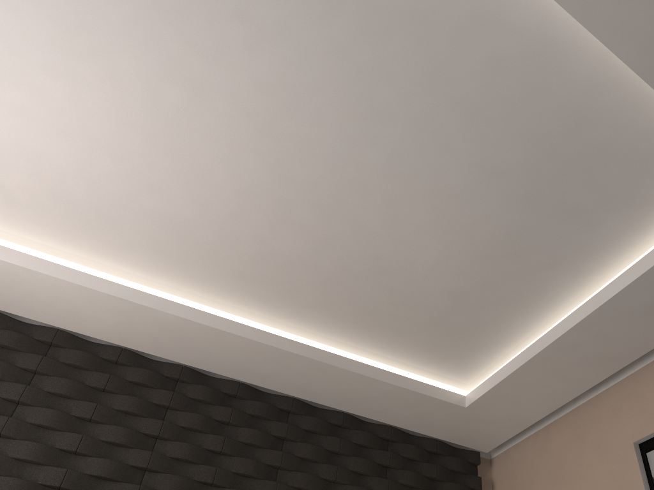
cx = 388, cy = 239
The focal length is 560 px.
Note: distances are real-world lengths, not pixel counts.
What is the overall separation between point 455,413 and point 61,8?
3385 millimetres

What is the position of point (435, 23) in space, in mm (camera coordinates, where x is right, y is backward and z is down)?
(182, -2186, -842)

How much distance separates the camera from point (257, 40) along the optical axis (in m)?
2.28

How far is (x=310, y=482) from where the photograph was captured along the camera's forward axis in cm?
373

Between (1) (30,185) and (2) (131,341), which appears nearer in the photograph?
(1) (30,185)

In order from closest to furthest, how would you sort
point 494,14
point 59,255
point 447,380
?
point 494,14, point 59,255, point 447,380

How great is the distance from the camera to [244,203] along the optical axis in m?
2.95

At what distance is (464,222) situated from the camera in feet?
9.68

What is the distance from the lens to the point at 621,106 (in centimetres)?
240

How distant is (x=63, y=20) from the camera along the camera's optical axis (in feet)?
7.45

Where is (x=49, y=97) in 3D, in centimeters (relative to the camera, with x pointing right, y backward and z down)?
(-153, -254, -64)

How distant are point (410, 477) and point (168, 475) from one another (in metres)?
1.68

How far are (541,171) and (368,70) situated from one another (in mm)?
959

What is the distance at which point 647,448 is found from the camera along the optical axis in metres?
3.31

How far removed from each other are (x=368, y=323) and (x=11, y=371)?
2.14 m

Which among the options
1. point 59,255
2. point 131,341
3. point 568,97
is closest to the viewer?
point 568,97

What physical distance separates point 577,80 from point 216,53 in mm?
1503

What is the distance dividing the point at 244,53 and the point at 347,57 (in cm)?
43

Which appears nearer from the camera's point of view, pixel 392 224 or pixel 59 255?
pixel 392 224

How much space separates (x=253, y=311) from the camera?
3641mm

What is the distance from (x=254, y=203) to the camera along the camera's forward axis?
2944mm

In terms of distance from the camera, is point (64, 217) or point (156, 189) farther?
point (64, 217)

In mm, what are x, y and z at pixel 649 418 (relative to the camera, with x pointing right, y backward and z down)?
(1541, -3320, 1061)
